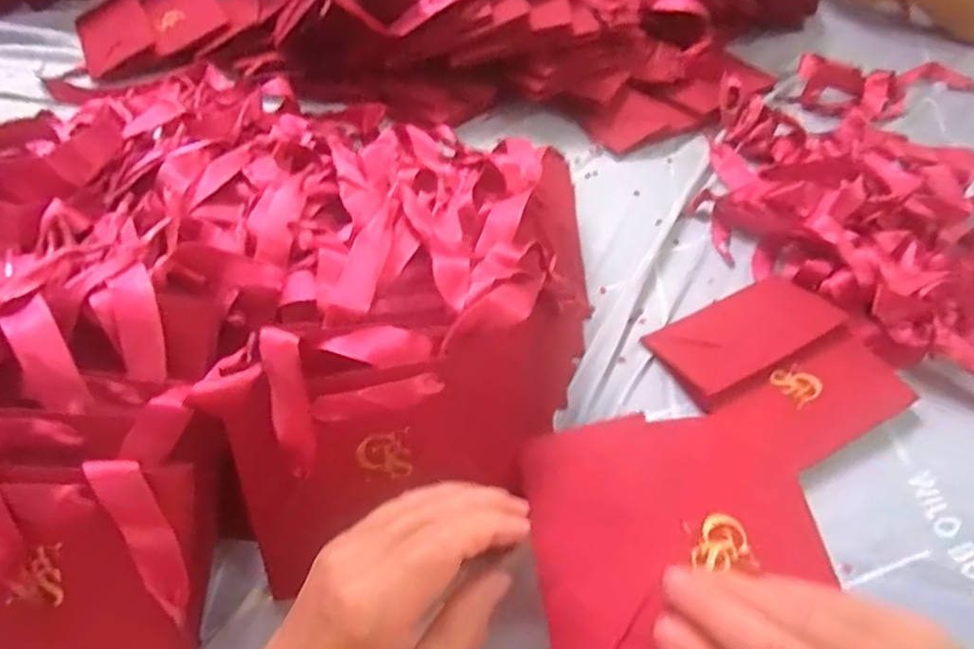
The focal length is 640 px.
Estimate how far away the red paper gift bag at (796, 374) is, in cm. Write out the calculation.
Edge pixels: (711, 303), (841, 448)
True span ≈ 14.0 cm
Span in pixels = √((841 − 711)² + (448 − 303)²) = 195 px
Distance = focal length × true span / span in pixels = 640 × 14.0 / 195 = 45.9 cm
